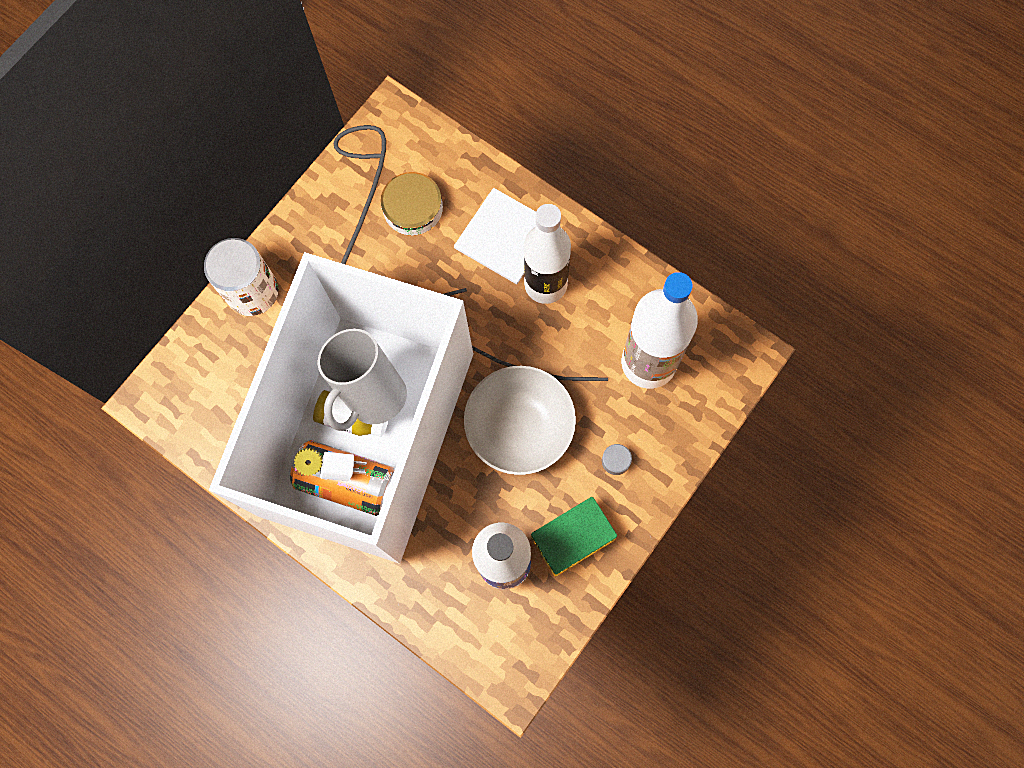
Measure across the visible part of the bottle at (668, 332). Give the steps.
True size: about 7.2 cm
Edge pixels: (633, 317), (689, 342)
Size in pixels = sqrt((689 - 633)^2 + (342 - 317)^2) = 61 px
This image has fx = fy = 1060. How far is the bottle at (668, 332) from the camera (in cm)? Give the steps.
Depth = focal length * true size / size in pixels = 1060 * 7.2 / 61 = 125.1 cm
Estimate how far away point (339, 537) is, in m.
1.249
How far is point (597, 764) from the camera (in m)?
2.001
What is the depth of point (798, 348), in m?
2.204
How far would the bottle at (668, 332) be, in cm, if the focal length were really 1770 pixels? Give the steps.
Depth = focal length * true size / size in pixels = 1770 * 7.2 / 61 = 208.9 cm
